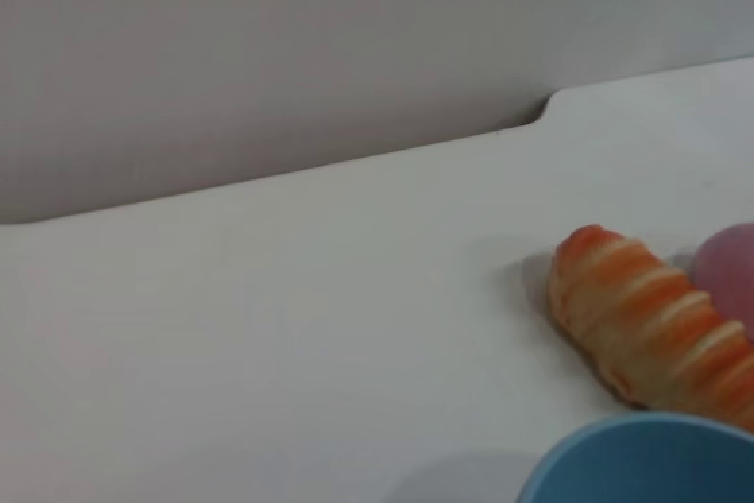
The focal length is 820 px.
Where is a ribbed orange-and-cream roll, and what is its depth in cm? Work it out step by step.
Location: (656, 337)
Edges: (615, 389), (703, 292)
Apparent span = √((703 − 615)² + (389 − 292)²) = 131 px
Physical span ≈ 5.6 cm
Depth = focal length × physical span / apparent span = 820 × 5.6 / 131 = 35.1 cm
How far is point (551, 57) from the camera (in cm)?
48.9
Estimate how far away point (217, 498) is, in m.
0.26
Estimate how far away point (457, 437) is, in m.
0.30
